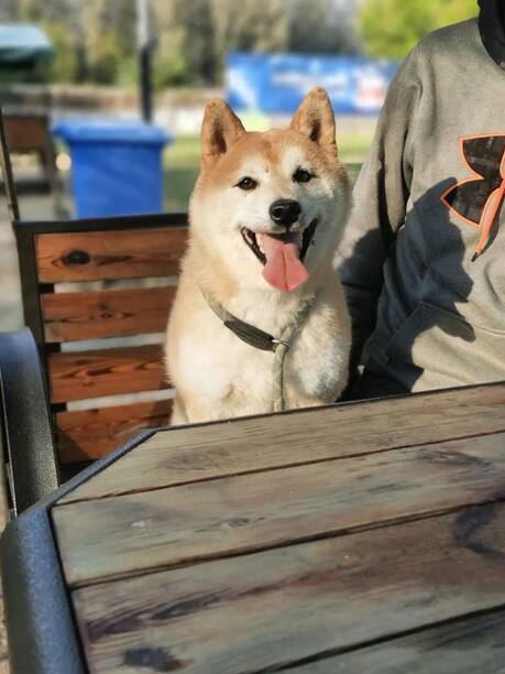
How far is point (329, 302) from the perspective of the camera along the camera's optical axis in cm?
202

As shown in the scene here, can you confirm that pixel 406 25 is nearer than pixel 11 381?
No

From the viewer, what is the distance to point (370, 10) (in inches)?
914

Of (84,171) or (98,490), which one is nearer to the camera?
(98,490)

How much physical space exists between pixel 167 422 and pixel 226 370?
0.59 metres

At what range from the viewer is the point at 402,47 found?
22.6m

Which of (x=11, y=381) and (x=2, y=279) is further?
(x=2, y=279)

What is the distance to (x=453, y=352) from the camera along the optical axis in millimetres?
1926

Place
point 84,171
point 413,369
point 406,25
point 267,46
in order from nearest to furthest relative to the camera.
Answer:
point 413,369
point 84,171
point 406,25
point 267,46

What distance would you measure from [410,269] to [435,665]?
1.45 metres

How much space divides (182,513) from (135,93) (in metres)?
27.9

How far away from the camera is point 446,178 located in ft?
6.25

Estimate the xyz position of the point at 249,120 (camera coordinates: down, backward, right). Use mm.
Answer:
(-4750, -14954, -73)

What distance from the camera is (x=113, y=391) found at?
2.27m

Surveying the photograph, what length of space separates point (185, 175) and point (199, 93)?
17.0m

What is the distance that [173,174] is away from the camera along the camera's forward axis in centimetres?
1253

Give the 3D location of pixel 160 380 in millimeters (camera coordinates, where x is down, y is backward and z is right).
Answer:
(146, -2316, -312)

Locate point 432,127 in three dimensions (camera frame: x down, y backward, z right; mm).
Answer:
(-594, -1934, 511)

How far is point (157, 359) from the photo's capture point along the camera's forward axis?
7.55 feet

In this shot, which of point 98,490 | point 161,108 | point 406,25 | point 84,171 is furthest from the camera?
point 161,108

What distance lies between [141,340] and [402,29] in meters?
20.6

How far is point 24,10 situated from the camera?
37533 millimetres

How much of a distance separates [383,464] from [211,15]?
135 feet
